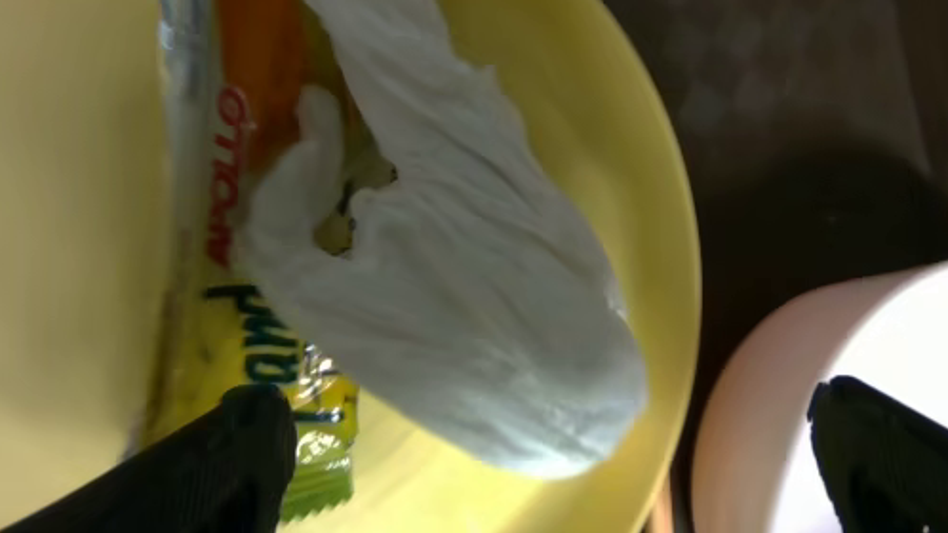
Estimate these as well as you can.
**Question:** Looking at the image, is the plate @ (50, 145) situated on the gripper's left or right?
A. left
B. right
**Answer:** A.

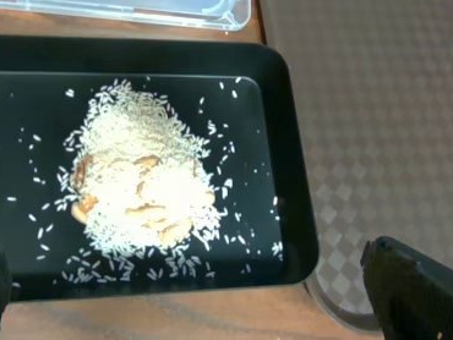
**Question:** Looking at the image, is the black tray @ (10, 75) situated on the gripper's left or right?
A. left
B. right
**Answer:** A.

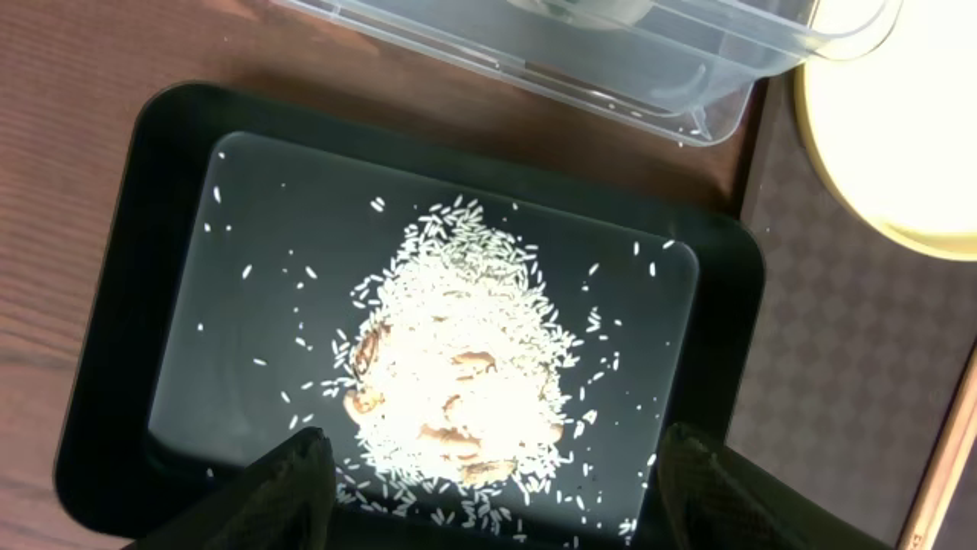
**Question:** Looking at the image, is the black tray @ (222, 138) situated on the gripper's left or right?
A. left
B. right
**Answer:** A.

